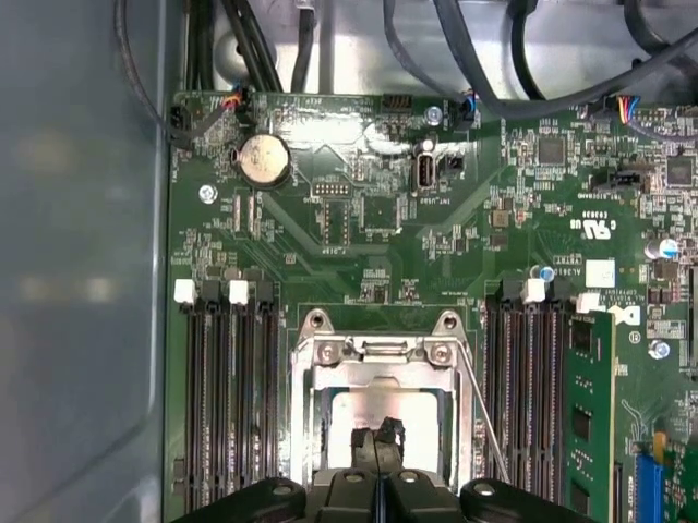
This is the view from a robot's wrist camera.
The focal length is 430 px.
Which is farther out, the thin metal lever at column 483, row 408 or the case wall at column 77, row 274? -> thin metal lever
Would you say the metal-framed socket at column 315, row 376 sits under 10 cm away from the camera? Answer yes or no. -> no
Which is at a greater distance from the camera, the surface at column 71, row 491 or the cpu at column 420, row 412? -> cpu at column 420, row 412
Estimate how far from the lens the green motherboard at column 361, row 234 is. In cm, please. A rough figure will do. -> 18
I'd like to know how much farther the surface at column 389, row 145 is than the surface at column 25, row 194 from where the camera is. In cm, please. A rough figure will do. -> 9
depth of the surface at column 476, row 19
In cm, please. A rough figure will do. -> 20
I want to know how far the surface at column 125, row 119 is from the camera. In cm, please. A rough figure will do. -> 15
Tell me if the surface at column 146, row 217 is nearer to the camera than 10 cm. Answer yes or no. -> no
